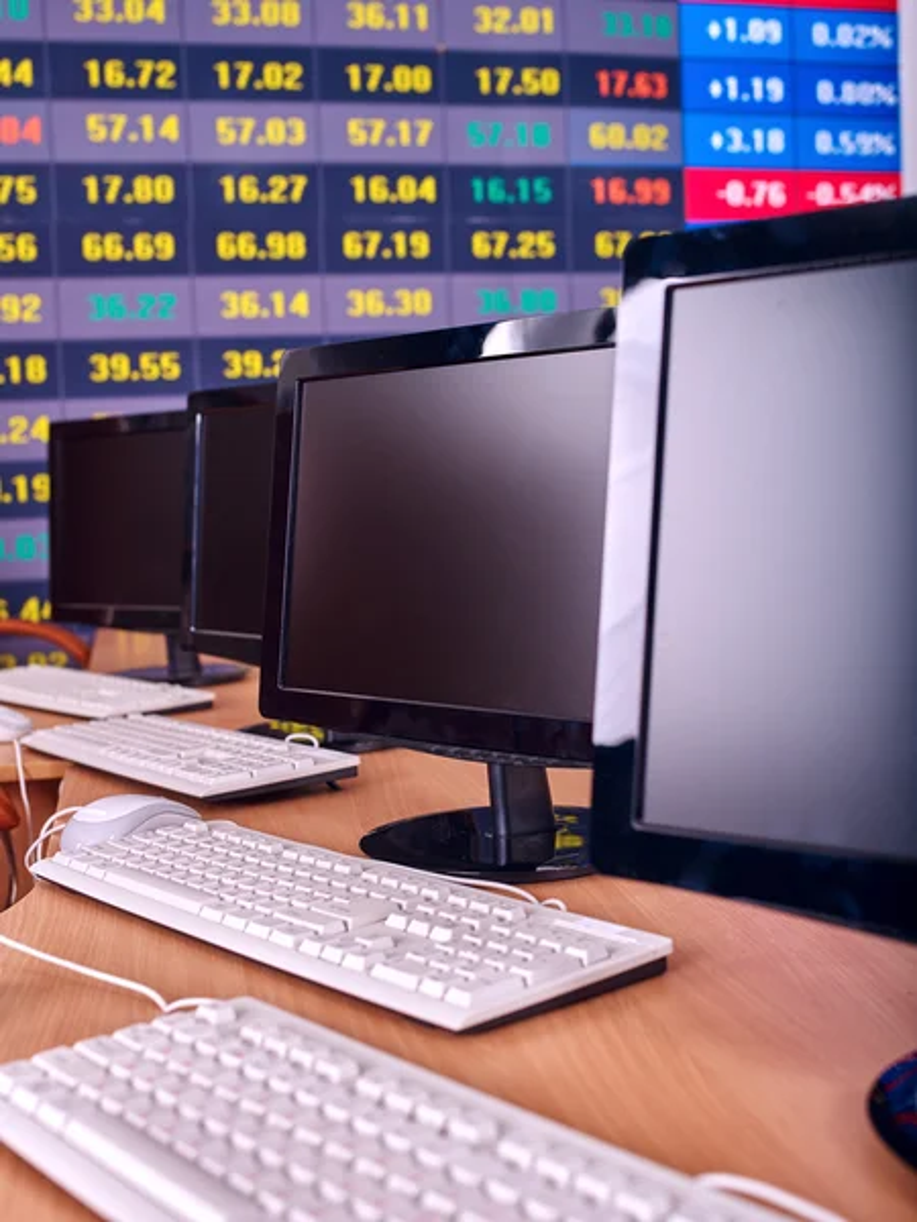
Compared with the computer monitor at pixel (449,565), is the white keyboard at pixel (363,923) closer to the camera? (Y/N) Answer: Y
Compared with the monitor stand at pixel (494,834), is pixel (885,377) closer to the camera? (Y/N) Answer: Y
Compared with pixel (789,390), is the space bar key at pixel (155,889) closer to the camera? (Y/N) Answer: N
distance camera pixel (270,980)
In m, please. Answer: Approx. 1.23 m
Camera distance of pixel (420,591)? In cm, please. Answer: Approx. 152 cm
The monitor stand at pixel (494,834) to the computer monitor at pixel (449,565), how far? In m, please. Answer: Approx. 0.20 m
